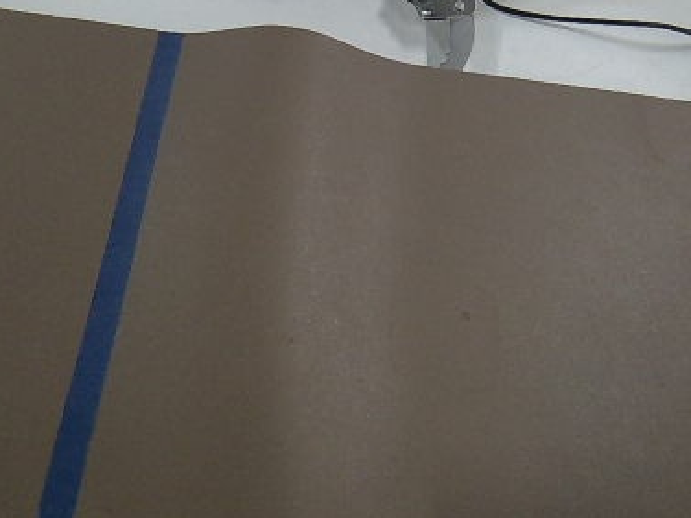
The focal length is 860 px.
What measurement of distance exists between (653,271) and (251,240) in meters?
0.150

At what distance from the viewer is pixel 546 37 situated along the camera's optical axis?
1.742 ft

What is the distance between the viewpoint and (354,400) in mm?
279

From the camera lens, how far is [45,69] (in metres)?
0.336

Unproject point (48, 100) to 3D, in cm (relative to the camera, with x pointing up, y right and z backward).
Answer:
(6.1, -11.3, -32.9)

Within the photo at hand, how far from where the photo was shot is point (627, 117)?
35.9 centimetres

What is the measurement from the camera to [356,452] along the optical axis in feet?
0.886

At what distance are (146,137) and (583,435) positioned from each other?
0.624ft

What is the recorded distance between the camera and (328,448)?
0.885ft

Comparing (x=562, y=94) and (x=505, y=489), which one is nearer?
(x=505, y=489)

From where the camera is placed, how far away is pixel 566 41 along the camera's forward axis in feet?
1.744

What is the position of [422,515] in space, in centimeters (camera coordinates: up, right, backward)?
(-7.8, 2.4, -26.2)

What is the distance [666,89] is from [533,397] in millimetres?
309

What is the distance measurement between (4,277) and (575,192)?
212 mm

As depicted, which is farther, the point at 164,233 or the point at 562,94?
the point at 562,94

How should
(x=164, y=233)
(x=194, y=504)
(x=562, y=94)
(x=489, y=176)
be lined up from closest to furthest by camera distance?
(x=194, y=504), (x=164, y=233), (x=489, y=176), (x=562, y=94)

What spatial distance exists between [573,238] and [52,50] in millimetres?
217

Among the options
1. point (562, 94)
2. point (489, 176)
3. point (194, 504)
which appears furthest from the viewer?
point (562, 94)

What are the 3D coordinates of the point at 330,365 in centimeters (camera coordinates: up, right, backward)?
(-3.5, -0.5, -28.4)

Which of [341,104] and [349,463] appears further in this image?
[341,104]

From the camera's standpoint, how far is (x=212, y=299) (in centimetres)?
29.2

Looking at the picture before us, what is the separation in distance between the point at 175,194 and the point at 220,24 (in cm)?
22.2

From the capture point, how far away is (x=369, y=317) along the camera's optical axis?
29.5 centimetres
